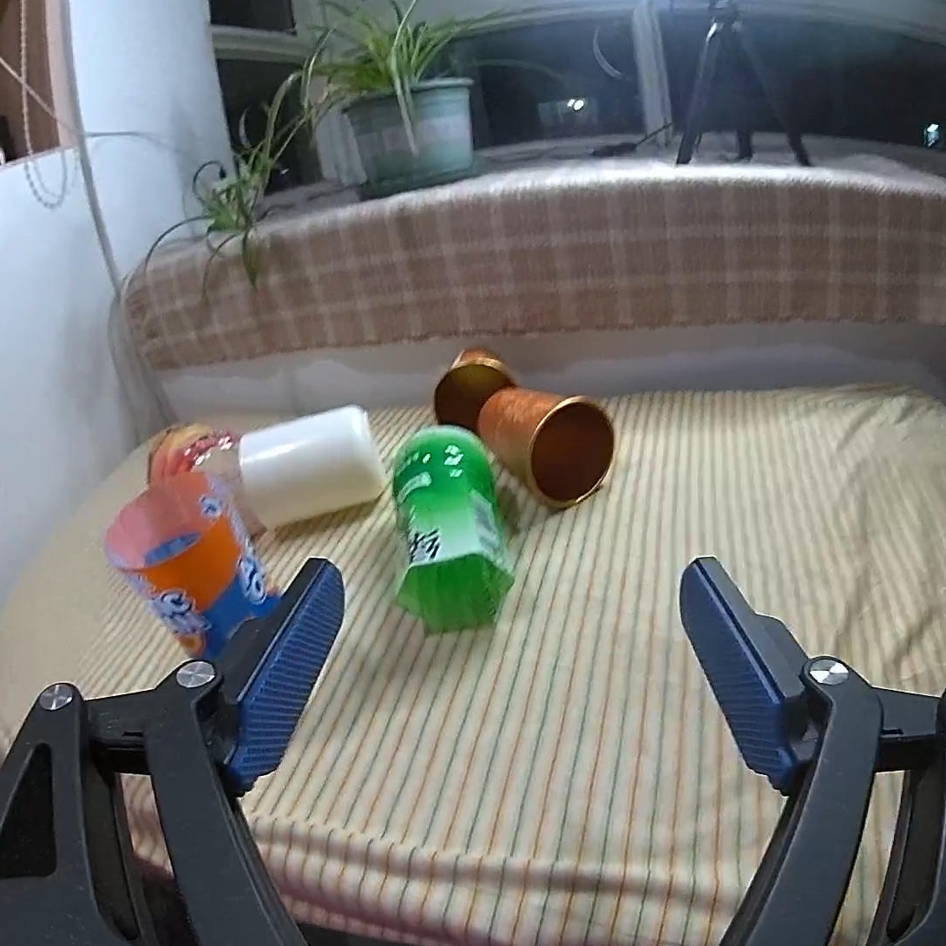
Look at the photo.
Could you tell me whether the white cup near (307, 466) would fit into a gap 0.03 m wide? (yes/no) No.
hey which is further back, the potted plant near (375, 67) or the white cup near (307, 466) The potted plant is further away.
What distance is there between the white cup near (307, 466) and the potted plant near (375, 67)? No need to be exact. About 41 cm apart.
